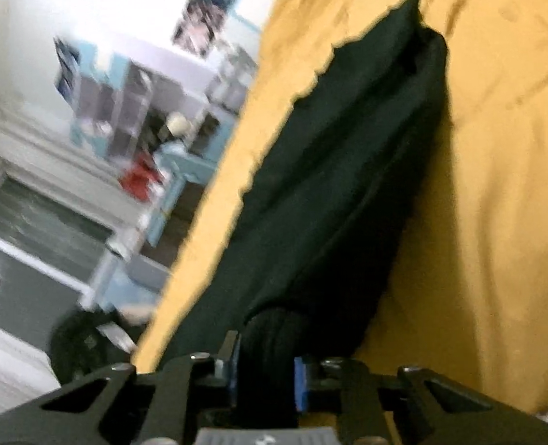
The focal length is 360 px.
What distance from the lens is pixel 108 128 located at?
117.74 inches

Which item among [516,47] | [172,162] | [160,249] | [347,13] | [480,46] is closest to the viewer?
[516,47]

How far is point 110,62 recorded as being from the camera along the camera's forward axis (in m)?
2.363

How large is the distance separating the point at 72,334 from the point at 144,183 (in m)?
1.514

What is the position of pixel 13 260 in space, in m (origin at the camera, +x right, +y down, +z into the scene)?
(-2.325, 0.283, 2.606)

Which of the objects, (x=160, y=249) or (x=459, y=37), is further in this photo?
(x=160, y=249)

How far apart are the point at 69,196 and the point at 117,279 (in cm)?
97.4

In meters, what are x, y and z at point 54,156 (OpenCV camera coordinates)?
(-2.113, -0.686, 3.005)

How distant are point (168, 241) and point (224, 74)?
5.456 ft

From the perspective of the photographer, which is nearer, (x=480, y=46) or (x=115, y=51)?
(x=480, y=46)

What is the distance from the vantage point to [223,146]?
2596 millimetres

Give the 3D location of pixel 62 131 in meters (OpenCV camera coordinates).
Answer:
(-2.118, -0.965, 3.113)

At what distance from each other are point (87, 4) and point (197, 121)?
1.438m

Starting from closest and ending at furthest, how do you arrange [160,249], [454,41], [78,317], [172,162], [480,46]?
[480,46], [454,41], [172,162], [78,317], [160,249]

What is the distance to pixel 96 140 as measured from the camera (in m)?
3.108

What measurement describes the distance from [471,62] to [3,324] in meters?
3.361

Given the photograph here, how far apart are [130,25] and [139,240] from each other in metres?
1.717

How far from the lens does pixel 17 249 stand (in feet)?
8.747

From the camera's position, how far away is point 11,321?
2.387 m

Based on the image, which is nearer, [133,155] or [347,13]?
[347,13]

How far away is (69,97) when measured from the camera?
285.6cm

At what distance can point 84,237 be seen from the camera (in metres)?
3.109

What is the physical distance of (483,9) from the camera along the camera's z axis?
0.243 metres
